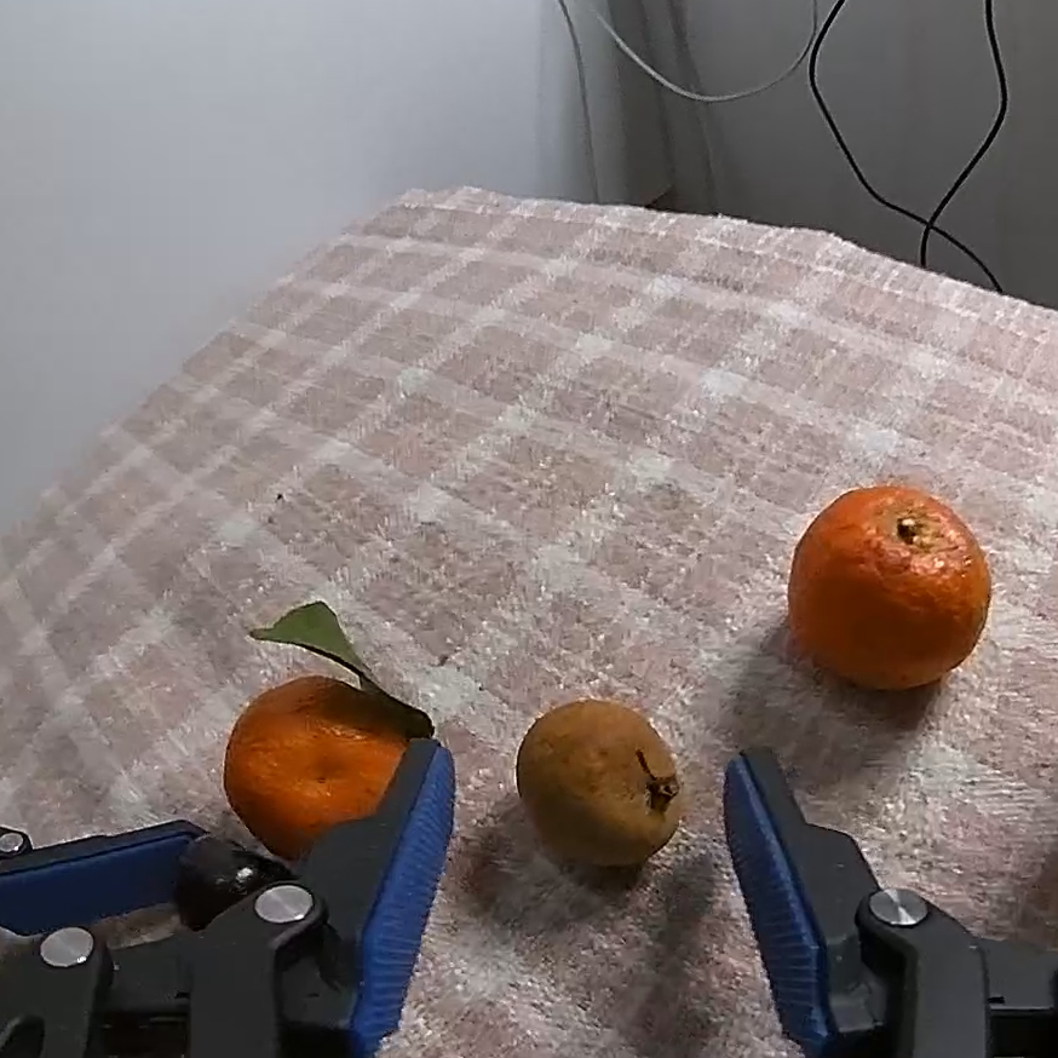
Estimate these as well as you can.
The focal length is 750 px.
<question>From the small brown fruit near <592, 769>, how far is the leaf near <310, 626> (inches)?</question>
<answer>Approximately 2.4in</answer>
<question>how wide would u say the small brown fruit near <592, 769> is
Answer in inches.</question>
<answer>Approximately 1.1in</answer>
